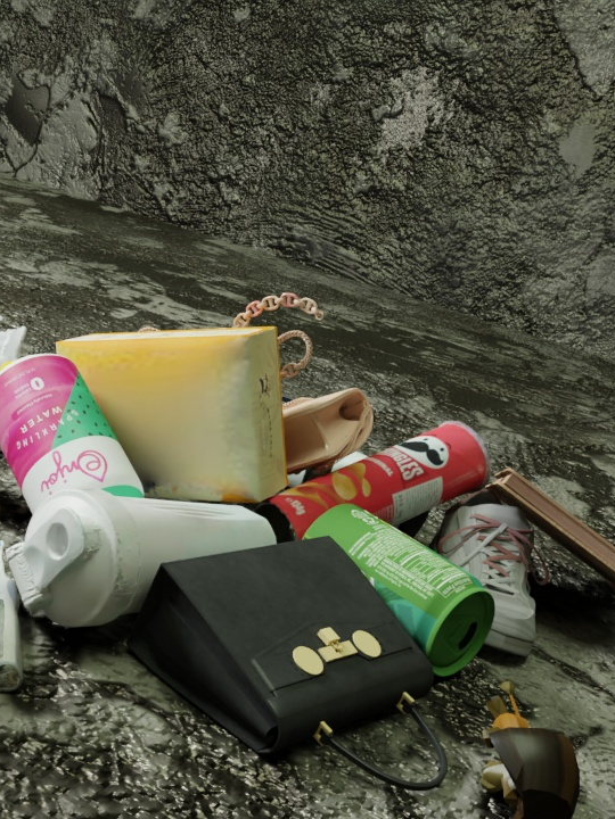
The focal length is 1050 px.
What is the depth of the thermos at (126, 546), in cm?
76.7
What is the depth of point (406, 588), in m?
0.782
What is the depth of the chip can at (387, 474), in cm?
94.7
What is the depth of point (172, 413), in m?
0.882
